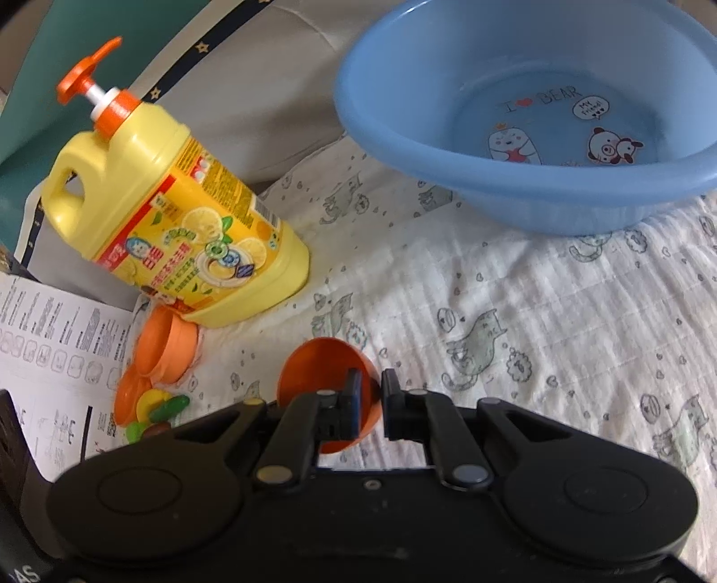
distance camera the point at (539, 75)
The point at (539, 75) sits about 23.0 centimeters away.

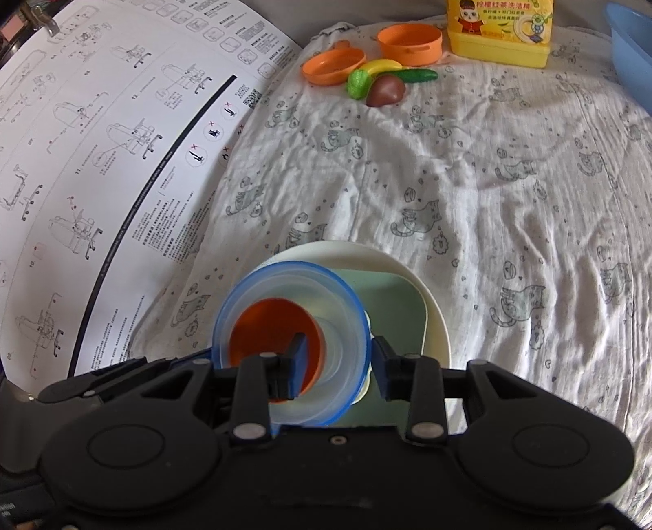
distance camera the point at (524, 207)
The point at (524, 207) sits about 21.9 centimeters away.

